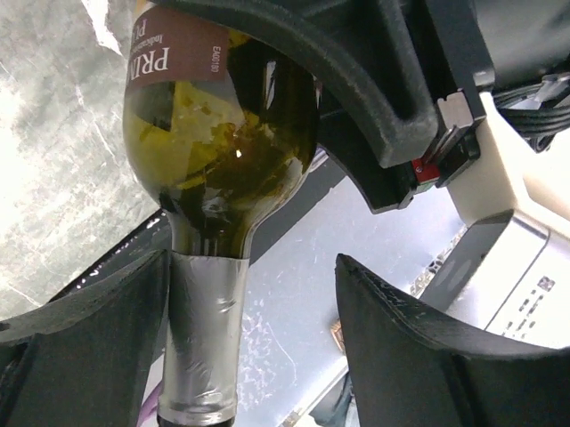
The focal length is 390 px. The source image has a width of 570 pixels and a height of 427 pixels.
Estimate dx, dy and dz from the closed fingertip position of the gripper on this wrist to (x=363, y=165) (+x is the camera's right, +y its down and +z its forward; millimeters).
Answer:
(48, -40, 28)

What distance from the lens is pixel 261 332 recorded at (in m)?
0.454

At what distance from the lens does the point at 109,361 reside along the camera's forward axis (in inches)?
3.53

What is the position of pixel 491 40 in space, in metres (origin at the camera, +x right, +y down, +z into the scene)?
(0.059, -0.050, 0.113)

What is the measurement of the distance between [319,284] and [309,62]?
1.374 feet

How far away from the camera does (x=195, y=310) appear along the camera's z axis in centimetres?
12.9

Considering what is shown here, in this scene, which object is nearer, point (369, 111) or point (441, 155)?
point (369, 111)

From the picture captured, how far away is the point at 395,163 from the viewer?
3.51 inches

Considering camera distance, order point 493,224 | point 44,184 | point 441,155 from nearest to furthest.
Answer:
point 493,224, point 441,155, point 44,184

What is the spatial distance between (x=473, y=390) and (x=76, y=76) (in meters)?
0.229

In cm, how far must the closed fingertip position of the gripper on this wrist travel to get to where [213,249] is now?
2.3

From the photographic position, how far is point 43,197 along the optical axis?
22.3 cm

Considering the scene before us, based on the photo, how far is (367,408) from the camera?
10.1 centimetres

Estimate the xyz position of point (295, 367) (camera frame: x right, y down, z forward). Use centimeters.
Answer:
(1.5, 22.9, 56.7)

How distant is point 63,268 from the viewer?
253mm

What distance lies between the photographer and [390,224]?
53.6cm

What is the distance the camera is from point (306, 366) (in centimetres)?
59.1

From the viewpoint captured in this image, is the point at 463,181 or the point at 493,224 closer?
the point at 493,224

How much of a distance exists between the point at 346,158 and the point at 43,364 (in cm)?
14.3

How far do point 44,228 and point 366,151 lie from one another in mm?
199

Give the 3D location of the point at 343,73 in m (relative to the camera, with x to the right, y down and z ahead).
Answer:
(0.012, -0.029, 0.081)

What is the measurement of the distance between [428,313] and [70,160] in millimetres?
216

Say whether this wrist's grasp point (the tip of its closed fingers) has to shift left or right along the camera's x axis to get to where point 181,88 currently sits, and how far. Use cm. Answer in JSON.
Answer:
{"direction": "left", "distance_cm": 1.8}

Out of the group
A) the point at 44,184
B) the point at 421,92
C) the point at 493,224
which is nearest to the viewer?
the point at 421,92

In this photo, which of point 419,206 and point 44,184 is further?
point 419,206

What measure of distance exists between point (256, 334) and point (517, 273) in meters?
0.389

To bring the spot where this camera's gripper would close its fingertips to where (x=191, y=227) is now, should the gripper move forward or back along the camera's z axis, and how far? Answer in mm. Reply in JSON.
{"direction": "back", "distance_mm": 21}
